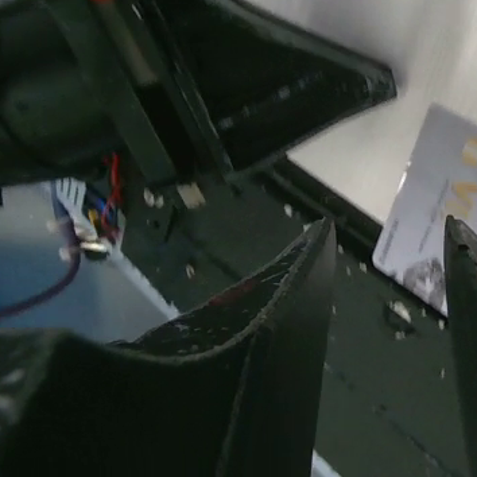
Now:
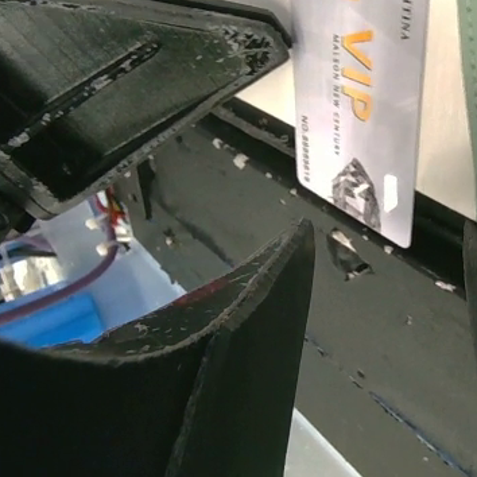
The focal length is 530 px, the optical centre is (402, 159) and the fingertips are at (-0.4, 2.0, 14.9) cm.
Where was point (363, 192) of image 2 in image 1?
[434, 280]
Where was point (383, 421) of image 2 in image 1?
[392, 442]
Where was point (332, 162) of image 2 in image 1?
[411, 256]
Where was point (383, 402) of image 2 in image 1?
[399, 428]
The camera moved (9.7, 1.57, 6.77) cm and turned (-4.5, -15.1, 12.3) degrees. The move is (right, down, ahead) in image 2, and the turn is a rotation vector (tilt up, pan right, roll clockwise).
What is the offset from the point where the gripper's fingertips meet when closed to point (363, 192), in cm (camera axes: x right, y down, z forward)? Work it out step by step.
Same point in image 1: (434, 280)
Lens distortion: small
With the camera's turn undone = (434, 280) rotated by (4.5, 15.1, -12.3) degrees = (600, 217)
Parallax in x = 600 - 363 = 237 px
Pixels from centre = 600 - 402 = 198 px
Depth = (focal length * move right - pixels from centre * move ahead) / parallax = (530 * 9.7 - 198 * 6.77) / 237 = (5141 - 1340.46) / 237 = 3800.54 / 237 = 16.0 cm
Right of the camera = (x - centre x) * depth / focal length = (363 - 402) * 16.0 / 530 = -1.2 cm
Down from the camera = (y - centre y) * depth / focal length = (192 - 159) * 16.0 / 530 = 1.0 cm
From the fingertips = (right, down, depth) - fingertips = (-1.2, 1.0, 16.0) - (-0.4, 2.0, 14.9) = (-0.8, -1.0, 1.1) cm
Between the fingers? maybe
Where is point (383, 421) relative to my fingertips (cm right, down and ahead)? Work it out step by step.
Same point in image 1: (392, 442)
Lens distortion: small
With the camera's turn undone = (392, 442) rotated by (4.5, 15.1, -12.3) degrees = (589, 382)
Parallax in x = 589 - 383 = 206 px
Pixels from centre = 589 - 402 = 187 px
Depth = (focal length * move right - pixels from centre * move ahead) / parallax = (530 * 9.7 - 187 * 6.77) / 206 = (5141 - 1265.99) / 206 = 3875.01 / 206 = 18.8 cm
Right of the camera = (x - centre x) * depth / focal length = (383 - 402) * 18.8 / 530 = -0.7 cm
Down from the camera = (y - centre y) * depth / focal length = (421 - 159) * 18.8 / 530 = 9.3 cm
From the fingertips = (right, down, depth) - fingertips = (-0.7, 9.3, 18.8) - (-0.4, 2.0, 14.9) = (-0.3, 7.3, 3.9) cm
Between the fingers? no
